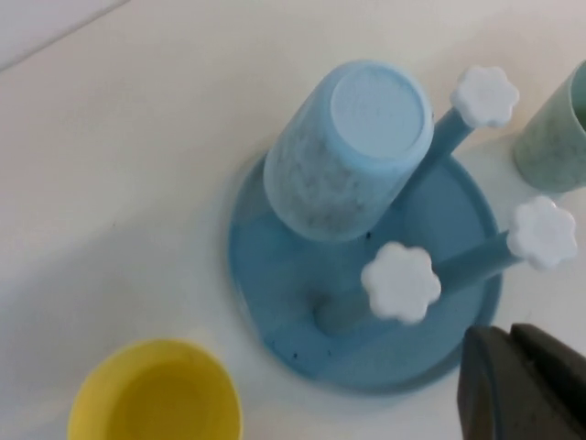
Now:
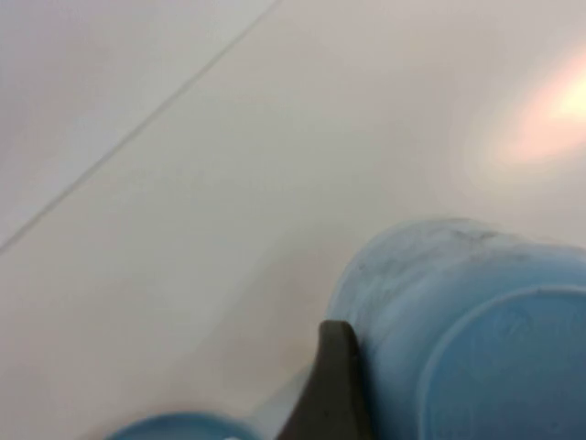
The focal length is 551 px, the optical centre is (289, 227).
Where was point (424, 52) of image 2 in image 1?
out of view
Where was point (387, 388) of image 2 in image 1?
moved
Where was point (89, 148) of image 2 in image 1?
out of view
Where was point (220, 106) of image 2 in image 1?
out of view
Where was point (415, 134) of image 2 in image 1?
out of view
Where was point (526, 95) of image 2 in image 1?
out of view
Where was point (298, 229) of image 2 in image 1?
[489, 22]
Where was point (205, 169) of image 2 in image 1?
out of view
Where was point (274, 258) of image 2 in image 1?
[456, 41]
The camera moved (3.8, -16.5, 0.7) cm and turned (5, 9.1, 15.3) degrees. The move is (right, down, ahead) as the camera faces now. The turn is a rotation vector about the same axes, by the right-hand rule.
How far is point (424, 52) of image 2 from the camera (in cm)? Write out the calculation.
In image 1: out of view, so can't triangulate
Depth by eye: about 61.7 cm
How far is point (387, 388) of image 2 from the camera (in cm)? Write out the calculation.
In image 1: it moved, so can't triangulate
Depth by eye: about 9.4 cm
